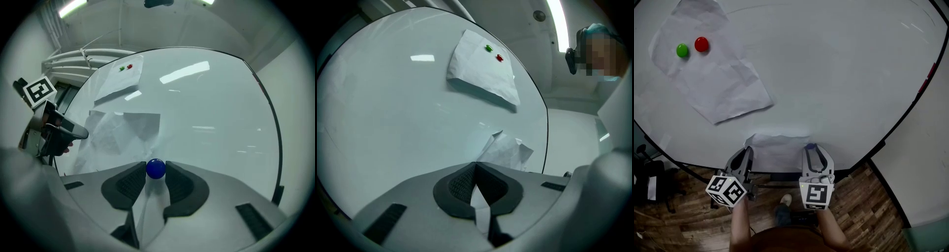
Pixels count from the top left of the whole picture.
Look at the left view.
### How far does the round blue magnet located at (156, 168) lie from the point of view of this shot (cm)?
9.8 cm.

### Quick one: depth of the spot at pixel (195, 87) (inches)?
6.3 in.

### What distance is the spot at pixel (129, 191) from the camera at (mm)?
62 mm.

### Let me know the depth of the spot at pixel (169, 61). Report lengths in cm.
23.8 cm.

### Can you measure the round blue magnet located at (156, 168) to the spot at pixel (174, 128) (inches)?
2.9 in.

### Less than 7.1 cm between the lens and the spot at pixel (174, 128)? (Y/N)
N.

